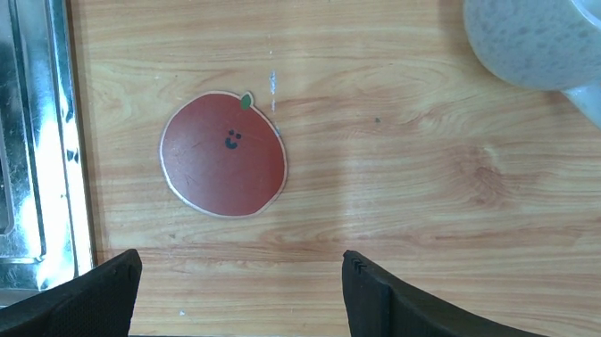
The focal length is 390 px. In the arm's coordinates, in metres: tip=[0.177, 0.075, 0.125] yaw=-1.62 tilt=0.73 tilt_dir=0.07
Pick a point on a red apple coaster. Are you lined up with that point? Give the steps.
Red apple coaster: at (222, 149)
Spot straight below the gripper: (267, 215)
Gap right in the image ≈ -0.030 m
Gap up in the image ≈ 0.045 m
Image right, in the arm's axes = (cos(yaw), sin(yaw)) = (cos(-1.62), sin(-1.62)) = (-0.049, -0.999)
Image up, in the arm's axes = (-sin(yaw), cos(yaw)) = (0.999, -0.049)
Move = gap right × image right + gap up × image up = -0.030 × (-0.049, -0.999) + 0.045 × (0.999, -0.049) = (0.046, 0.028) m
Target = tip + move = (0.177, 0.075) + (0.046, 0.028) = (0.223, 0.103) m
Distance to move = √(0.046² + 0.028²) = 0.054 m
Lined up (within 0.02 m)? 0.054 ≥ 0.02, so no
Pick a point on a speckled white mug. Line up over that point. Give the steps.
Speckled white mug: at (554, 45)
Spot straight below the gripper: (267, 215)
Gap right in the image ≈ 0.130 m
Gap up in the image ≈ 0.088 m
Image right, in the arm's axes = (cos(yaw), sin(yaw)) = (cos(-1.62), sin(-1.62)) = (-0.049, -0.999)
Image up, in the arm's axes = (-sin(yaw), cos(yaw)) = (0.999, -0.049)
Move = gap right × image right + gap up × image up = 0.130 × (-0.049, -0.999) + 0.088 × (0.999, -0.049) = (0.082, -0.134) m
Target = tip + move = (0.177, 0.075) + (0.082, -0.134) = (0.259, -0.059) m
Distance to move = √(0.082² + (-0.134)²) = 0.157 m
Lined up before the move (within 0.02 m)? 0.157 ≥ 0.02, so no
